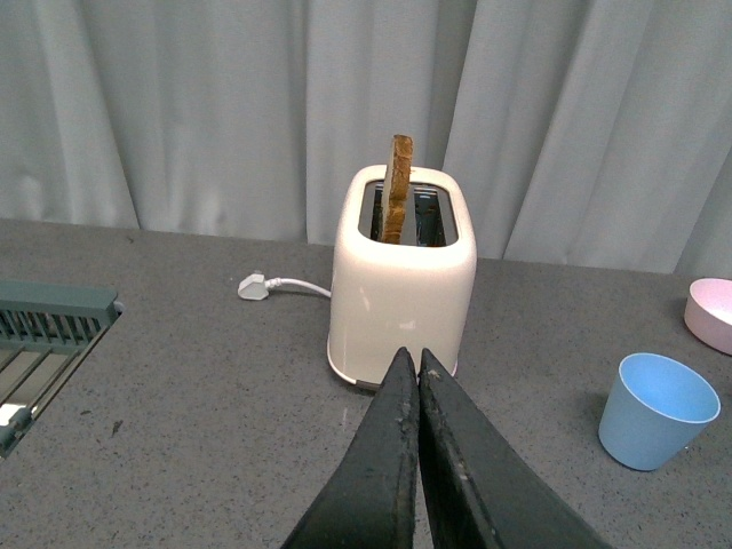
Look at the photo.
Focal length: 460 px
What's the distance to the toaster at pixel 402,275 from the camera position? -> 379 mm
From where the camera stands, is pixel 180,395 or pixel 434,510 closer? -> Pixel 434,510
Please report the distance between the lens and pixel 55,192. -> 703 mm
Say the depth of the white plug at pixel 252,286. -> 575 mm
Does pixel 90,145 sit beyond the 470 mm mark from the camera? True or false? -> True
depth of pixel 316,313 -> 566 mm
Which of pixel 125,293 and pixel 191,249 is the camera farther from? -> Pixel 191,249
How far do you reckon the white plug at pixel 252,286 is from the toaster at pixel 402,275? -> 262 mm
